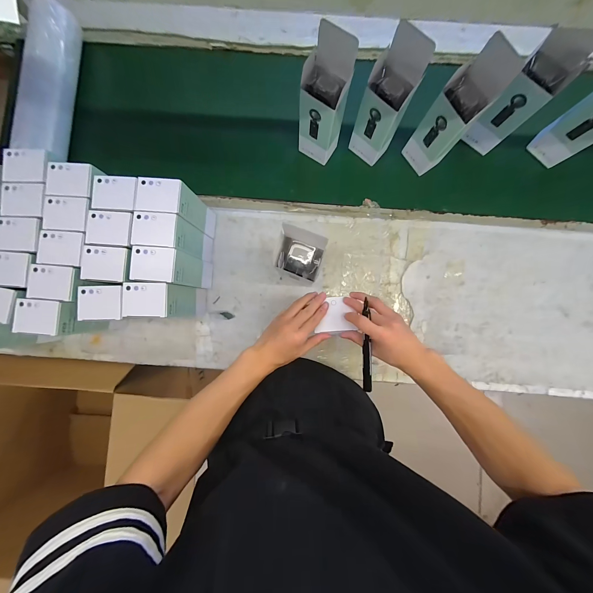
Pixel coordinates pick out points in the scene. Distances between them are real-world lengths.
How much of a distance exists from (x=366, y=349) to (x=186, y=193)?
0.433 m

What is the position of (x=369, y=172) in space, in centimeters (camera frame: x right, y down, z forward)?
(21.3, -36.1, 75.8)

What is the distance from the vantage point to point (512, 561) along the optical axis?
0.198 metres

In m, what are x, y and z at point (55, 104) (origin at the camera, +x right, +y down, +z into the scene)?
(-0.586, -0.466, 0.631)

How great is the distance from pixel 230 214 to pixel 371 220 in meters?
0.359

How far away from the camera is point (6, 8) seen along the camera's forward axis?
203mm

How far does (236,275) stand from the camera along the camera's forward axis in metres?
0.655

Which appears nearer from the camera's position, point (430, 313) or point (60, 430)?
point (430, 313)

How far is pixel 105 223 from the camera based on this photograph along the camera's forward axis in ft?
1.551

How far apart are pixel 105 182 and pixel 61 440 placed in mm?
1087

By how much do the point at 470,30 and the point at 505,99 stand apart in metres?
0.328

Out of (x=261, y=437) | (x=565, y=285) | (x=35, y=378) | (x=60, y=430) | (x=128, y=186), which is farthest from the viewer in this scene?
(x=60, y=430)

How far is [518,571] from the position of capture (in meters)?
0.192

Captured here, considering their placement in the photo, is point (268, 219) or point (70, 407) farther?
point (70, 407)

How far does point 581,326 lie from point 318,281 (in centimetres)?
67.0

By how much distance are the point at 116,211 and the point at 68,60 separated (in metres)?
0.525

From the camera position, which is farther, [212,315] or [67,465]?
[67,465]

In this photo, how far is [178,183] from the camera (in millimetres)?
469

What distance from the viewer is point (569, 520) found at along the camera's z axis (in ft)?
0.786

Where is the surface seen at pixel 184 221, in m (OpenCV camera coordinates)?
(-0.214, -0.144, 0.499)

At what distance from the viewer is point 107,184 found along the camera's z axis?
1.560ft

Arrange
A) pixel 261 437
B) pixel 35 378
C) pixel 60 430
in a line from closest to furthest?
pixel 261 437, pixel 35 378, pixel 60 430

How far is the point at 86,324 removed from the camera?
530 millimetres
